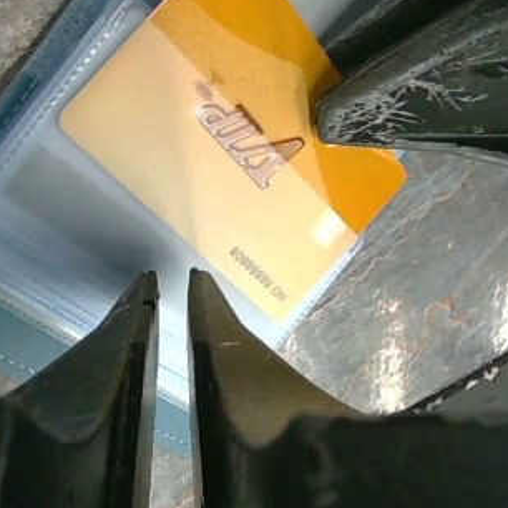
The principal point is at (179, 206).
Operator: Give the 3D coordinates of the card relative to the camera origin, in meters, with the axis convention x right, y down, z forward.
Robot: (0.004, -0.020, 0.143)
